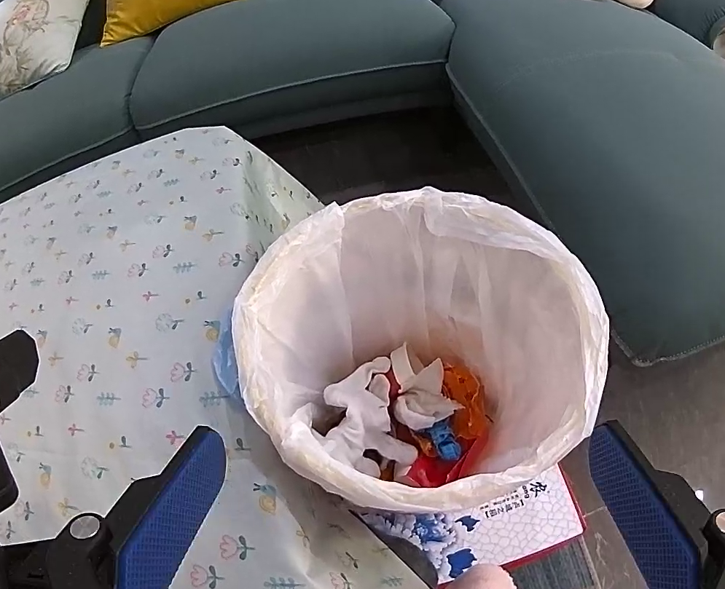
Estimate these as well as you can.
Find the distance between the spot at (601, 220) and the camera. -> 48.9 centimeters
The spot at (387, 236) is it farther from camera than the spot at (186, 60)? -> no
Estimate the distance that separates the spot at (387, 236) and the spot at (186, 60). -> 72.4 centimeters
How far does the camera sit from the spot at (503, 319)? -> 39.8 centimeters
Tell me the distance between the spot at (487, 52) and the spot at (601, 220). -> 43.6 centimeters
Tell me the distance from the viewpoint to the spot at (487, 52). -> 72.9 centimeters
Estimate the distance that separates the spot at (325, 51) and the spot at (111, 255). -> 62.8 centimeters
